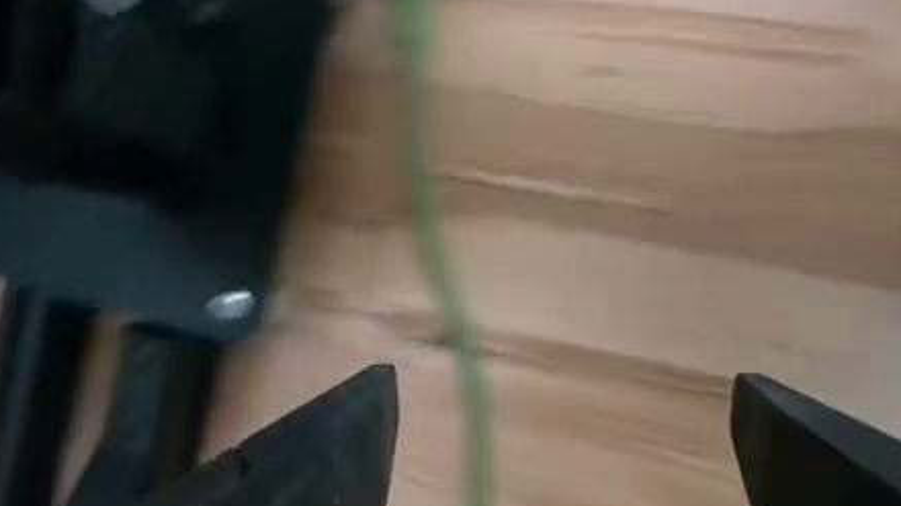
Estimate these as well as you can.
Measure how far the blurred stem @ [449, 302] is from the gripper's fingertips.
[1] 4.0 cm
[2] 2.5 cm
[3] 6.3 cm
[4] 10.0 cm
4
